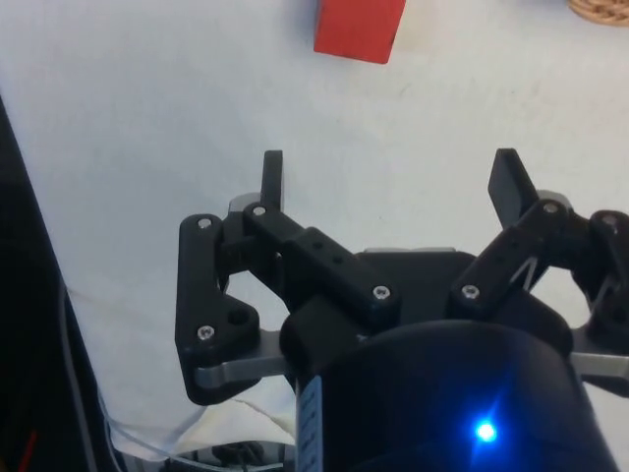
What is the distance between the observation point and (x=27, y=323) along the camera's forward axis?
3.659 ft

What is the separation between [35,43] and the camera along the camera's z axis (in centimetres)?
43.4

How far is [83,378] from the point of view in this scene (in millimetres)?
741

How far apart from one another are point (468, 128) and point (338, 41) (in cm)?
15.2

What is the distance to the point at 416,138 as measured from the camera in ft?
1.593

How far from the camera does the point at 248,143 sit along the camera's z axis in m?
0.490

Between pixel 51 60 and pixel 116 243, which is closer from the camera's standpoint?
pixel 51 60

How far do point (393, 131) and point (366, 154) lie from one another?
0.031 meters

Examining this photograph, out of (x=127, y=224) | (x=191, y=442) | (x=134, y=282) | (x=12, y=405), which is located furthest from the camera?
(x=12, y=405)

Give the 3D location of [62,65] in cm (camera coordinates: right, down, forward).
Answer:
(-18.8, -13.4, 44.6)

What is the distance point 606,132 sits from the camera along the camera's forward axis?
48.3cm

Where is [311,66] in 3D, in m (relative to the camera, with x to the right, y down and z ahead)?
(-0.004, -0.134, 0.445)

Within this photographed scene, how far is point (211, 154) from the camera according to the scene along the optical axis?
497 millimetres

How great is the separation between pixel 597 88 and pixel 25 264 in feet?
3.601

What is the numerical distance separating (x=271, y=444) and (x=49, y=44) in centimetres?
55.4

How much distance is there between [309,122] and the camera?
47.6cm

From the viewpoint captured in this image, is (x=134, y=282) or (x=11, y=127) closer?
(x=11, y=127)
